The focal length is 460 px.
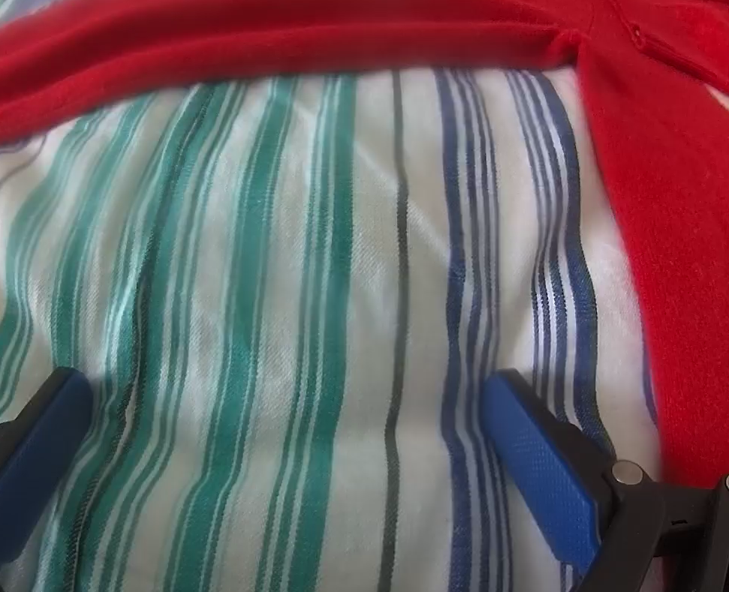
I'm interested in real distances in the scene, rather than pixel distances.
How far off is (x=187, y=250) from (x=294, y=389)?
0.040 m

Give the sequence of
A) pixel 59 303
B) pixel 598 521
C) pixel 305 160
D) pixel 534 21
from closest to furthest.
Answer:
1. pixel 598 521
2. pixel 59 303
3. pixel 305 160
4. pixel 534 21

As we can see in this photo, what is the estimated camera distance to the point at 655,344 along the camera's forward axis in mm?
100

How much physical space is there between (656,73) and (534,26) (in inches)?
2.59

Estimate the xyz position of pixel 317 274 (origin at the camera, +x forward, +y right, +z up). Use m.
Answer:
(0.100, -0.010, 0.005)

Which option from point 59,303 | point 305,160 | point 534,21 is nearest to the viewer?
point 59,303

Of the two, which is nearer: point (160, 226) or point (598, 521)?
point (598, 521)

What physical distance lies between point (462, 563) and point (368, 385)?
0.040m

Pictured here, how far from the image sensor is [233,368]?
88 mm

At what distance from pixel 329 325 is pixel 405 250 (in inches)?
1.00

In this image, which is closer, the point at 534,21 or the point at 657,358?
the point at 657,358

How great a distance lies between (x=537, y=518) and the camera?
0.076 meters

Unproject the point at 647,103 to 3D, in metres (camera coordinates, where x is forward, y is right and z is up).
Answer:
(0.148, 0.116, 0.070)

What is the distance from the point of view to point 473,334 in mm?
97

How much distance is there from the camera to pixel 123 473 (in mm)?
75

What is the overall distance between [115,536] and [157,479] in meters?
0.015

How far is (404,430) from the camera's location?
8.6 centimetres

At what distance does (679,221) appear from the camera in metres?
0.118

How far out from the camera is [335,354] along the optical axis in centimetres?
9.2

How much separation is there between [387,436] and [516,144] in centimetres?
9.2

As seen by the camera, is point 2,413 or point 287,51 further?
point 287,51

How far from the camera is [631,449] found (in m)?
0.087

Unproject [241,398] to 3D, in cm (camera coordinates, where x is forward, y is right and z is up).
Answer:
(8.5, -2.3, -2.0)
